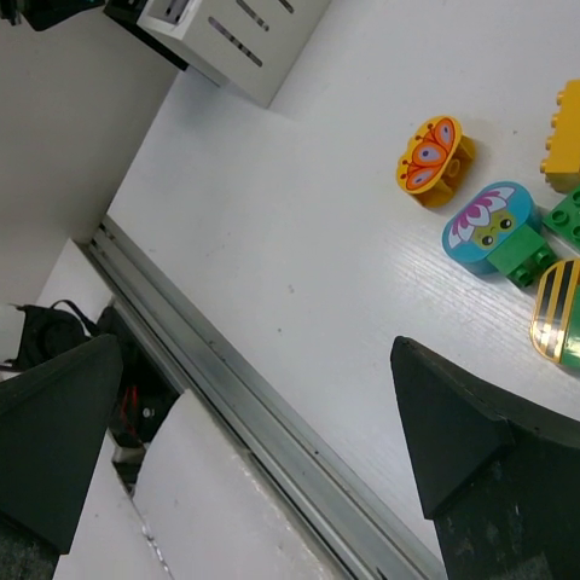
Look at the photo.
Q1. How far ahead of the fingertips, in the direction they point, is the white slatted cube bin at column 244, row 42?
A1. 41.3 cm

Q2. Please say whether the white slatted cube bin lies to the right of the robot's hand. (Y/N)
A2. N

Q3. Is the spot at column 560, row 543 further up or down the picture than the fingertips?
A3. down

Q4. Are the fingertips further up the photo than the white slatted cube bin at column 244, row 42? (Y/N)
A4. N

